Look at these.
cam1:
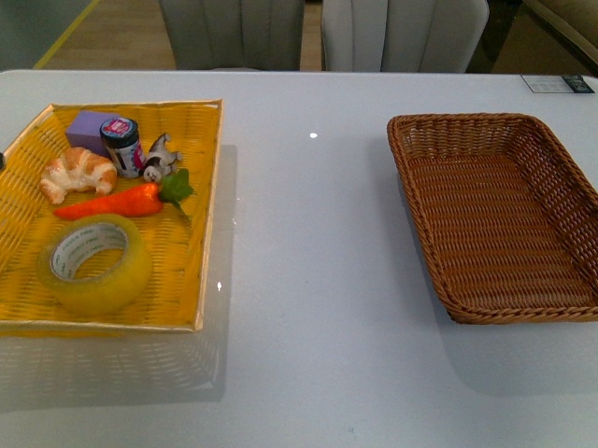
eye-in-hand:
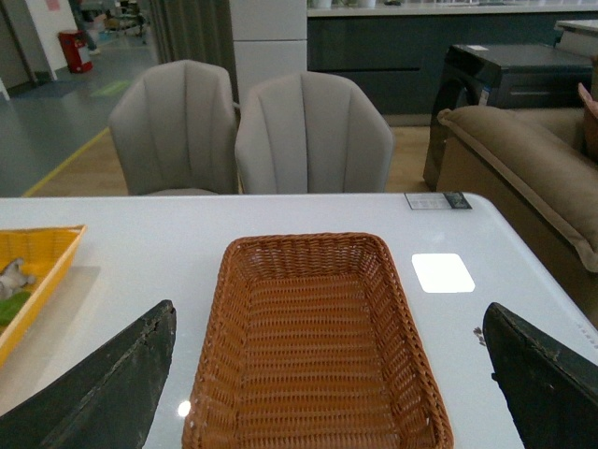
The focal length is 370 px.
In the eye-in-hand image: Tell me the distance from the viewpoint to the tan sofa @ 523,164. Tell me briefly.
The tan sofa @ 523,164 is at a depth of 116.0 cm.
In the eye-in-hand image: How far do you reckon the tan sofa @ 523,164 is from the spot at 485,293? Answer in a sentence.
Measured point to point, the tan sofa @ 523,164 and the spot at 485,293 are 76.6 cm apart.
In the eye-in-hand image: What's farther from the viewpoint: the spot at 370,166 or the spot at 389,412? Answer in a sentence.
Between the spot at 370,166 and the spot at 389,412, the greater distance from the camera belongs to the spot at 370,166.
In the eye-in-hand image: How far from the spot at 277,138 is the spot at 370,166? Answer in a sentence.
From the spot at 370,166 to the spot at 277,138 it is 28.6 cm.
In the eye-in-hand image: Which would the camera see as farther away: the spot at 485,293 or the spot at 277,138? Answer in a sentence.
Comparing how far the spot at 485,293 and the spot at 277,138 are from the camera, the farther is the spot at 277,138.
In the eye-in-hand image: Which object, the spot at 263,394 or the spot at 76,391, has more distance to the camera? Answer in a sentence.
Depth comparison of the spot at 263,394 and the spot at 76,391: the farther is the spot at 263,394.
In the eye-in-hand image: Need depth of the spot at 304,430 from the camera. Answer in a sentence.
Relative to the camera, the spot at 304,430 sits at a depth of 39.0 cm.
